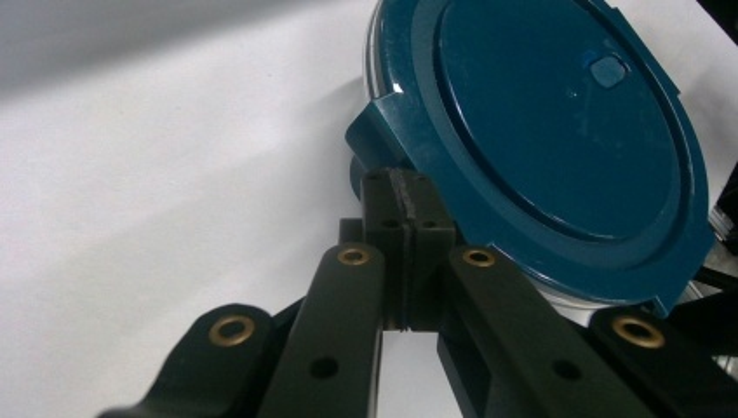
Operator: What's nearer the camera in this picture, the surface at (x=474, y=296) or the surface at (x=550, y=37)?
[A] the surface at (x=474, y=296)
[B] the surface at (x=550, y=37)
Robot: A
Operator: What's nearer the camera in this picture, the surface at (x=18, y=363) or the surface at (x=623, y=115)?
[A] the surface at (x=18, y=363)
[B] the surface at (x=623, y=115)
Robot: A
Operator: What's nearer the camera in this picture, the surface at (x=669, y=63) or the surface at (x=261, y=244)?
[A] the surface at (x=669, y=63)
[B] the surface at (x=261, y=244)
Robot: B
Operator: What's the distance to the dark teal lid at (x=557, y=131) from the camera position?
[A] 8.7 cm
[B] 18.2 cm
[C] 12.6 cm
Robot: C
